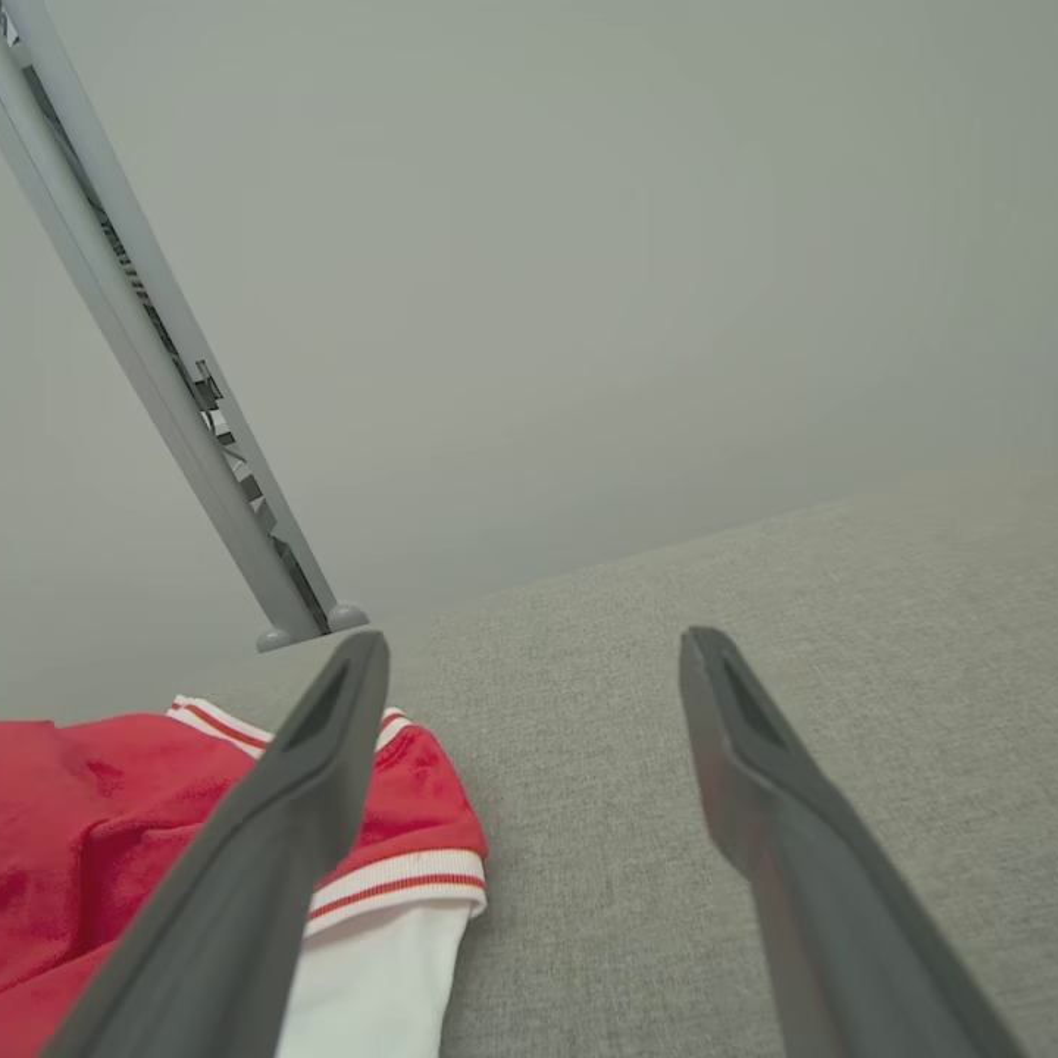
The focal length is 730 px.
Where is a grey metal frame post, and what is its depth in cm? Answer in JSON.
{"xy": [5, 46], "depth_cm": 48.9}
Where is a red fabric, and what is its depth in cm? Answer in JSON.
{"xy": [12, 828], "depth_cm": 23.3}
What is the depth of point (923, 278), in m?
0.571
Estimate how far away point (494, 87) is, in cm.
51.5
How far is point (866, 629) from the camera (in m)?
0.282
